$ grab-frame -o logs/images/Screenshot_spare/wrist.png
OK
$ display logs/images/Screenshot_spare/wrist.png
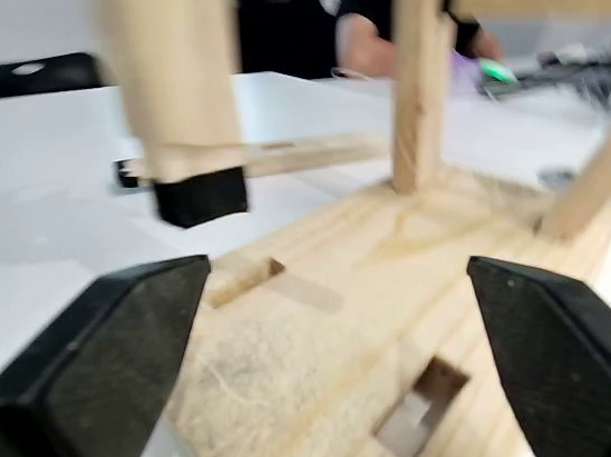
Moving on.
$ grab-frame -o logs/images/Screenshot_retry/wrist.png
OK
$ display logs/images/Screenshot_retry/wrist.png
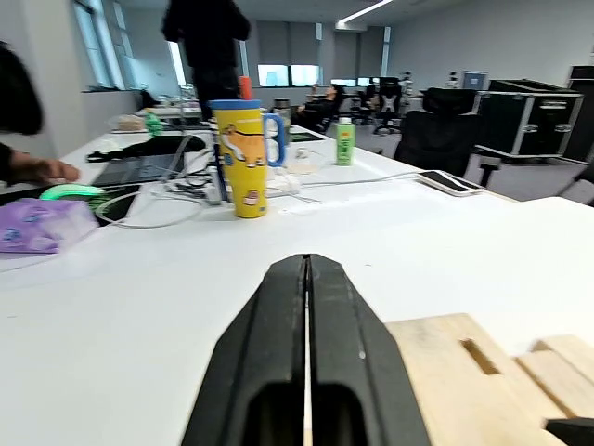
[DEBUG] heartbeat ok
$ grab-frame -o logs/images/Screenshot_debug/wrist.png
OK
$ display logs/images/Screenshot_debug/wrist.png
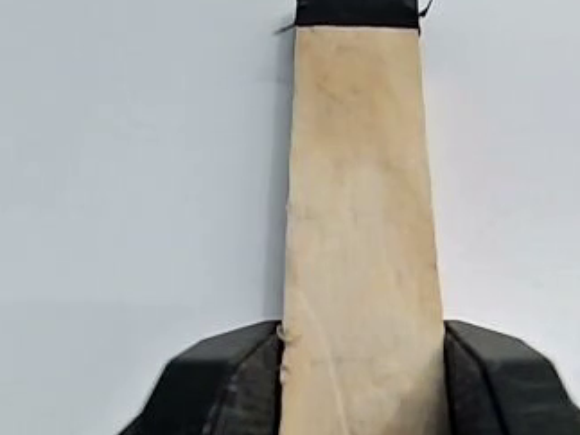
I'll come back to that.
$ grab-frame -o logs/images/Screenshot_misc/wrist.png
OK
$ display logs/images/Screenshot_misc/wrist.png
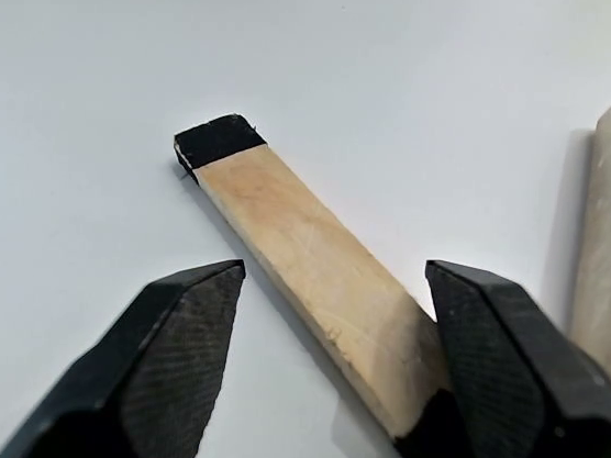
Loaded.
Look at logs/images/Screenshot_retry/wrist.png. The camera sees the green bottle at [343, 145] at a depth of 89.8 cm.
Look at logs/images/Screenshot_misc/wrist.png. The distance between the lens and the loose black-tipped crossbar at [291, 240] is 10.8 cm.
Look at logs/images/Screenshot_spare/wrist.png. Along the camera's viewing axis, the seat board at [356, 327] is 12.8 cm out.
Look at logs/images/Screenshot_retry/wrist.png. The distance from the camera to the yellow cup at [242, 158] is 50.5 cm.
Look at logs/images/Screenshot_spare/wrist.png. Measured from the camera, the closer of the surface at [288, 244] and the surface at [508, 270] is the surface at [508, 270].
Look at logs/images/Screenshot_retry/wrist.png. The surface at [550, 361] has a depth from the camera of 23.2 cm.
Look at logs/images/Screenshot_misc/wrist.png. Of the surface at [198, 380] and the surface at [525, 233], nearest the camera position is the surface at [198, 380].
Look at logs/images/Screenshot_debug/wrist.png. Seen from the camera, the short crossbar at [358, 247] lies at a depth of 9.6 cm.
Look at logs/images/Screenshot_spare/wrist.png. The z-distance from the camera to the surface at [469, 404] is 10.0 cm.
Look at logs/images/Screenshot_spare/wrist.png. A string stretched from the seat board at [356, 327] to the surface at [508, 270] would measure 6.5 cm.
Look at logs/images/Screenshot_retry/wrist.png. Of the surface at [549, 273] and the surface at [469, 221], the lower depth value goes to the surface at [549, 273].
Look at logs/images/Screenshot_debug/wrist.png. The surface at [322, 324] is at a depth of 8.9 cm.
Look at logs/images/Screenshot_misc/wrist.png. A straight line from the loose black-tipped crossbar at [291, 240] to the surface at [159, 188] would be 6.0 cm long.
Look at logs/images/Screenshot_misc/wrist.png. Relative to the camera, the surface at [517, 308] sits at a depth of 5.9 cm.
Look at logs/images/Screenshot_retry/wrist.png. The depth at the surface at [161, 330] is 30.0 cm.
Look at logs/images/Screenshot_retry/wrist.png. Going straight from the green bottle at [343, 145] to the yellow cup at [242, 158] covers 48.8 cm.
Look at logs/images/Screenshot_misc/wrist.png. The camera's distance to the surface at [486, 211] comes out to 12.2 cm.
